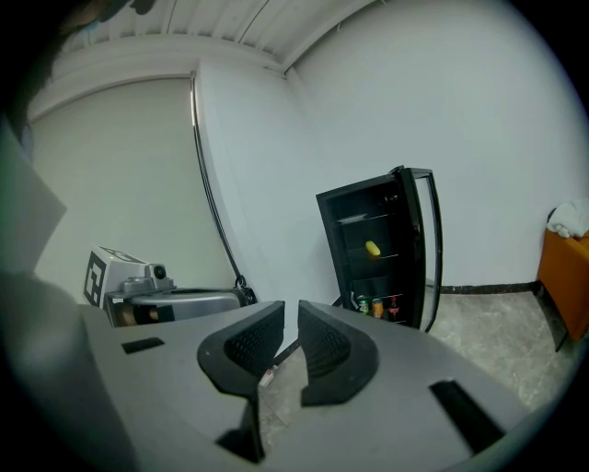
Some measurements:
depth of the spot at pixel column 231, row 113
I'd say 78.4 cm.
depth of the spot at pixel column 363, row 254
I'd say 86.6 cm.
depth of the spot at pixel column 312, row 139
I'd say 129.8 cm.
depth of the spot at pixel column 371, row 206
I'd say 66.6 cm.
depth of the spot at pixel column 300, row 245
I'd say 105.5 cm.
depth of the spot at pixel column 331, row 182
I'd say 135.3 cm.
